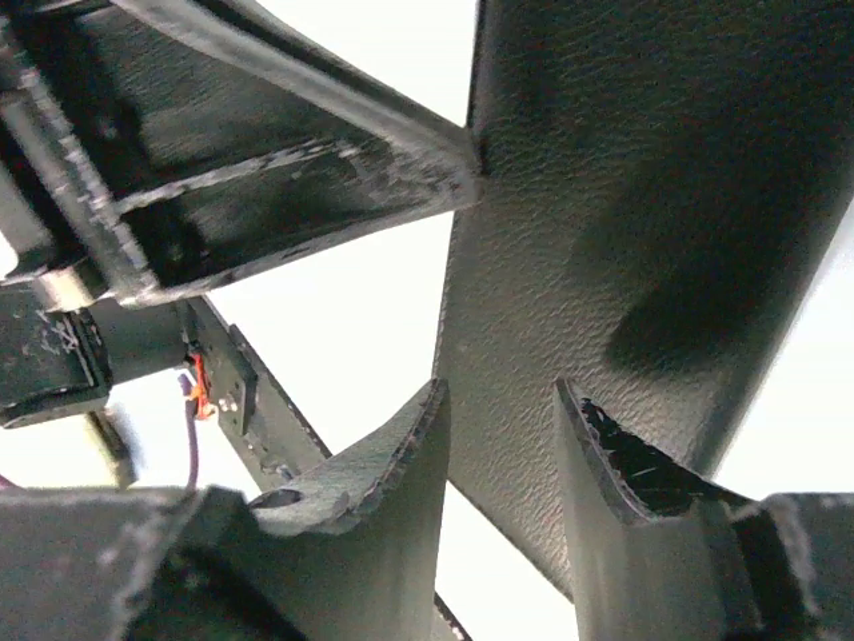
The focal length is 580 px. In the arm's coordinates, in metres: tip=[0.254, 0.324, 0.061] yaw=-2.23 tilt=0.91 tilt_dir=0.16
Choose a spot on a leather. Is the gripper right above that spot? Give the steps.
Leather: at (681, 119)
Where the gripper would land: (568, 359)
Error right in the image ≈ 0.029 m
Error up in the image ≈ 0.067 m
Image right, in the arm's axes = (cos(yaw), sin(yaw)) = (cos(-2.23), sin(-2.23)) = (-0.612, -0.790)
Image up, in the arm's axes = (-sin(yaw), cos(yaw)) = (0.790, -0.612)
Move = error right × image right + error up × image up = 0.029 × (-0.612, -0.790) + 0.067 × (0.790, -0.612) = (0.035, -0.064) m
Target = tip + move = (0.254, 0.324) + (0.035, -0.064) = (0.289, 0.260) m
Length of the move = √(0.035² + (-0.064)²) = 0.073 m
Lined up (within 0.02 m)? 0.073 ≥ 0.02, so no
